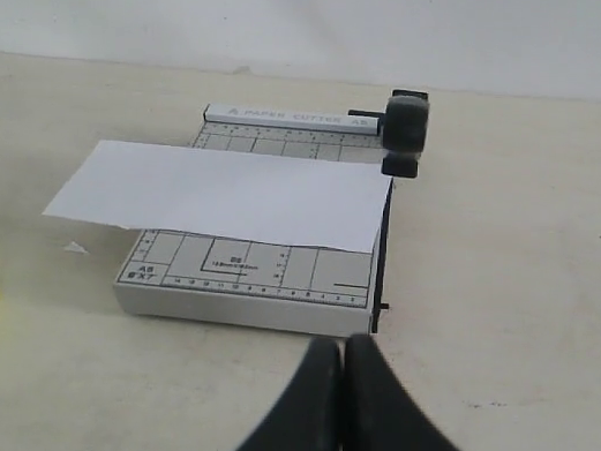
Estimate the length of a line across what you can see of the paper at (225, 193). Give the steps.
Real span ≈ 25.7 cm
Edges: (70, 179), (382, 209)
Apparent span = √((382 − 70)² + (209 − 179)²) = 313 px
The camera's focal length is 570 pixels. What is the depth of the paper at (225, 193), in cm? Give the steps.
Distance from the camera = focal length × real span / apparent span = 570 × 25.7 / 313 = 46.8 cm
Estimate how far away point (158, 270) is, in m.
0.397
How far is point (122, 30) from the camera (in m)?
0.656
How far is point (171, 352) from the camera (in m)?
0.392
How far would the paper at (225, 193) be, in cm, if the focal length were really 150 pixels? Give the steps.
Distance from the camera = focal length × real span / apparent span = 150 × 25.7 / 313 = 12.3 cm
